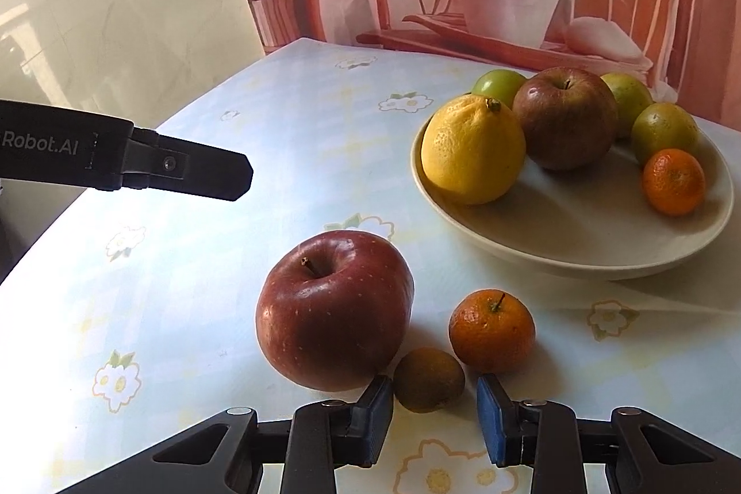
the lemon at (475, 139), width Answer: 0.053 m
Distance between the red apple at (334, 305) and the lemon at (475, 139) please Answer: 0.108 m
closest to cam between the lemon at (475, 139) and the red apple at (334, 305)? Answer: the red apple
